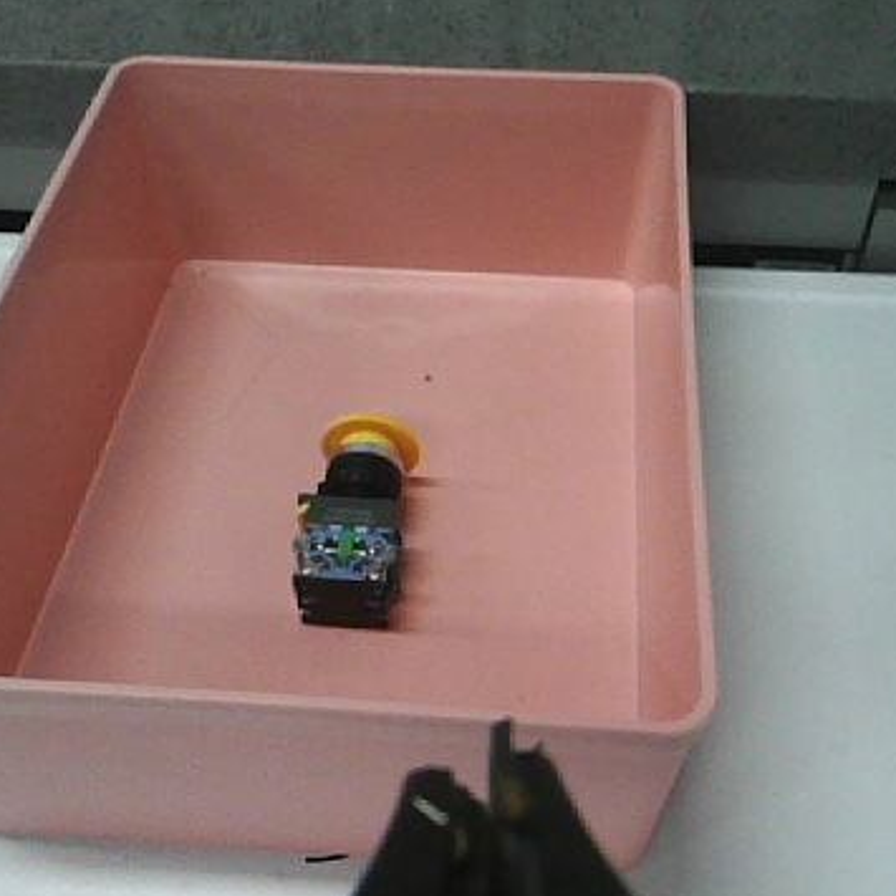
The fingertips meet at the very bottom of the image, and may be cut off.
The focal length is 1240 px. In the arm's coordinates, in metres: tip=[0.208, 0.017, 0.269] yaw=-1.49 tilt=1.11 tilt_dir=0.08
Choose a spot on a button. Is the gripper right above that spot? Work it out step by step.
Button: pixel (349, 521)
Going straight down, the gripper lands: below the image
Offset right in the image ≈ -0.049 m
Offset up in the image ≈ 0.248 m
Image right, in the arm's axes = (cos(yaw), sin(yaw)) = (cos(-1.49), sin(-1.49)) = (0.081, -0.997)
Image up, in the arm's axes = (-sin(yaw), cos(yaw)) = (0.997, 0.081)
Move = offset right × image right + offset up × image up = -0.049 × (0.081, -0.997) + 0.248 × (0.997, 0.081) = (0.243, 0.069) m
New position = tip + move = (0.208, 0.017) + (0.243, 0.069) = (0.451, 0.086) m
Length of the move = √(0.243² + 0.069²) = 0.253 m
Lined up (within 0.02 m)? 0.253 ≥ 0.02, so no
